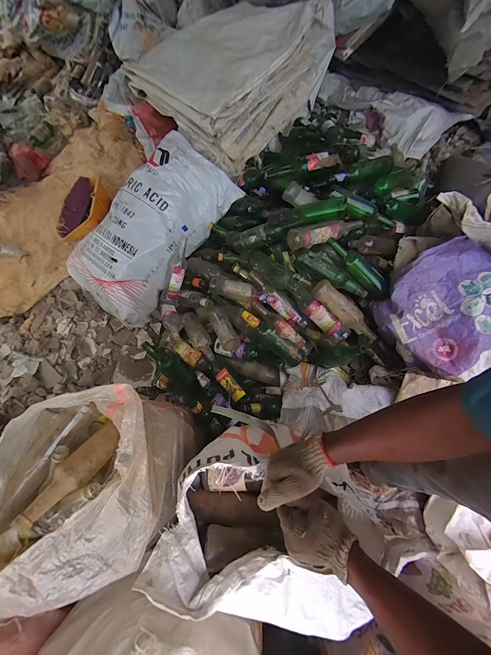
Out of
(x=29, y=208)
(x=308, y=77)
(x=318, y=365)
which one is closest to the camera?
(x=318, y=365)

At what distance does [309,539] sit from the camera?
40.6 cm

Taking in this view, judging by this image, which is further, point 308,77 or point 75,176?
point 75,176

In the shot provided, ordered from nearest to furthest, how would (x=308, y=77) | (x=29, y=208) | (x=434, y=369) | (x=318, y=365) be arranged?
(x=434, y=369) → (x=318, y=365) → (x=308, y=77) → (x=29, y=208)

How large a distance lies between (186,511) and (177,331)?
645 mm

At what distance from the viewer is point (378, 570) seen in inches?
14.84

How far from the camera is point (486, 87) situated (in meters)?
1.195

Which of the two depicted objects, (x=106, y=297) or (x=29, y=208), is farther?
(x=29, y=208)

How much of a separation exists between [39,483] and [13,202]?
144.1cm

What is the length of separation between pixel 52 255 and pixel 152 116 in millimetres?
747

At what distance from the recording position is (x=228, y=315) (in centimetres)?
107.2

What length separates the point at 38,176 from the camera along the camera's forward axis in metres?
1.396

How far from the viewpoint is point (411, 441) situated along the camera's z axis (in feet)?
1.271

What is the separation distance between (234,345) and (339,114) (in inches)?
52.98

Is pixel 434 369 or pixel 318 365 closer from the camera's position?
pixel 434 369

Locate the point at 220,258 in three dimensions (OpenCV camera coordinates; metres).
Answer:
(-0.096, -0.261, 1.053)

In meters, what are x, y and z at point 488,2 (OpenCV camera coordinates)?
(0.739, -0.987, 0.848)

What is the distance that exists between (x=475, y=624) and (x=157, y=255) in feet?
4.144

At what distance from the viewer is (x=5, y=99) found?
1.520 metres

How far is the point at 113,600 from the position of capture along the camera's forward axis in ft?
1.850

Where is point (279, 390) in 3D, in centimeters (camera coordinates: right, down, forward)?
(12.6, 23.1, 101.8)

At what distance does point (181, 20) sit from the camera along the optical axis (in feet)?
4.422

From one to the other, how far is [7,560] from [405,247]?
1.389m
